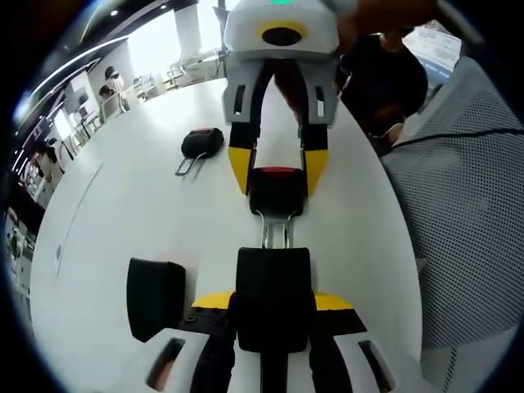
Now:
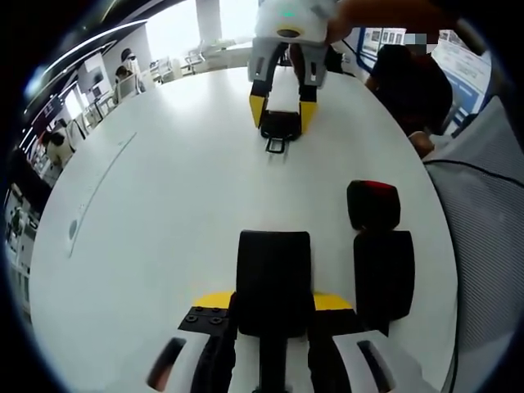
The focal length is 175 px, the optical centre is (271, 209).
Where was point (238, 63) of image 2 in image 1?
[216, 75]
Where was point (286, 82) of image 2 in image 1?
hidden
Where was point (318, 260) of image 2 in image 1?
[206, 286]
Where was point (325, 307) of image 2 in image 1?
on the gripper
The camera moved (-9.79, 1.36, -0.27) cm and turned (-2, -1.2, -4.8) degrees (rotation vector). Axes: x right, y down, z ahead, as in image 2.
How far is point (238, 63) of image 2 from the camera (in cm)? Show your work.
Match in image 1: (216, 75)
Lens distortion: too large to triangulate
Depth by eye ≈ 152.7 cm
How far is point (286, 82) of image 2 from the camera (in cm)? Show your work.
Match in image 1: hidden, so can't triangulate
Depth by eye ≈ 35.2 cm
